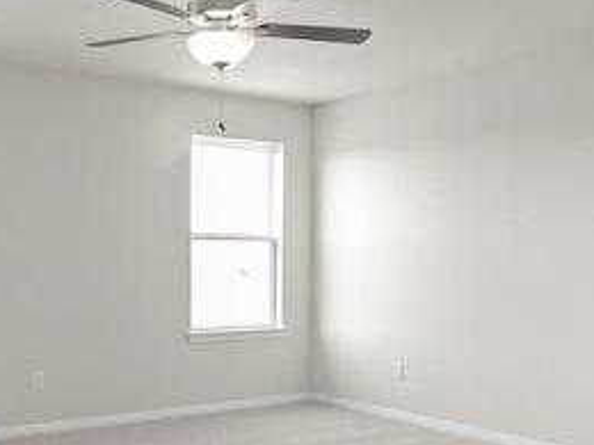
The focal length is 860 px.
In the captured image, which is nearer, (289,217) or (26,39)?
(26,39)

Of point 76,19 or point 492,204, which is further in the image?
point 492,204

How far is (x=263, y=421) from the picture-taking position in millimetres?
6263

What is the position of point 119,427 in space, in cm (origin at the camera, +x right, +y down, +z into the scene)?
(-123, 142, 586)

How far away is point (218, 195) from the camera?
6.85 metres

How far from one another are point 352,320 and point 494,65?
7.32 ft

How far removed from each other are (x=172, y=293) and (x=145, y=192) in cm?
78

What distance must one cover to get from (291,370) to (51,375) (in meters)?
2.18

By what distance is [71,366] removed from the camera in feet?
18.9

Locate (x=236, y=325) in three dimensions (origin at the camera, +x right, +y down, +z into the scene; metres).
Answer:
(-0.50, 0.82, 6.88)

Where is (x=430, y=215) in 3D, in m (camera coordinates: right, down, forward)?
(0.92, -0.05, 6.33)

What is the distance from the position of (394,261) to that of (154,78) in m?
2.23

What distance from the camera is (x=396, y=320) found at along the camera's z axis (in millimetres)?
6557

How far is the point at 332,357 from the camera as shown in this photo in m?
7.09

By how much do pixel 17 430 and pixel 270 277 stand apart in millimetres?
2493

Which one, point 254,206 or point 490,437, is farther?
point 254,206

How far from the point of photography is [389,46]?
5.33m

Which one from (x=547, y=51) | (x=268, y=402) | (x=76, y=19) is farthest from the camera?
(x=268, y=402)

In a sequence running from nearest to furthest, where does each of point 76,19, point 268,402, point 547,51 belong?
point 76,19
point 547,51
point 268,402

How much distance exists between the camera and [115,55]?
5.31 meters

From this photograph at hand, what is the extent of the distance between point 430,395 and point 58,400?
8.50 feet

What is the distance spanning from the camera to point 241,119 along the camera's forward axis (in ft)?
22.3

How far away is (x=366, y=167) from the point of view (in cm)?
683
